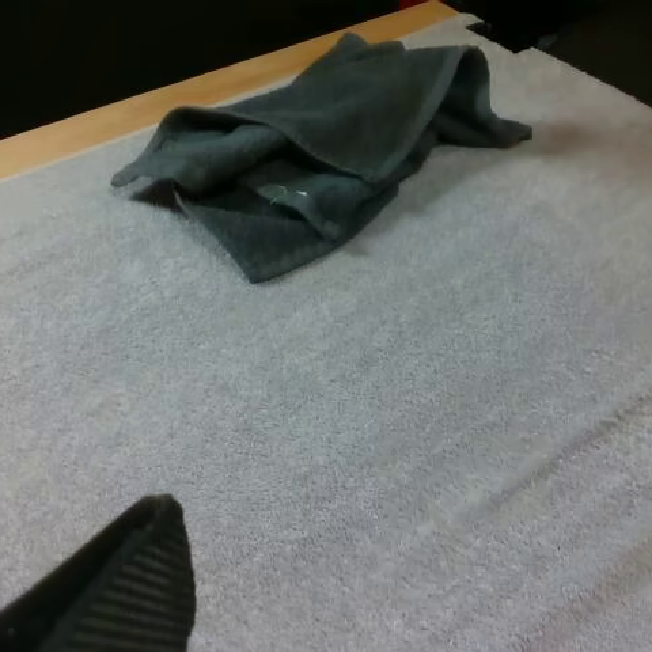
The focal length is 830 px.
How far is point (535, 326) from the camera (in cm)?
53.1
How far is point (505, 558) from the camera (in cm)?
41.5
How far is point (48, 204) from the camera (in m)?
0.58
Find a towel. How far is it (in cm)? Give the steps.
Pixel: (285, 170)
Endpoints: (191, 215), (480, 51)
Size in the image = √((480 - 191)² + (215 - 51)²) = 332 px
True size ≈ 25.1 cm
Distance = focal length × true size / size in the image = 830 × 25.1 / 332 = 62.8 cm
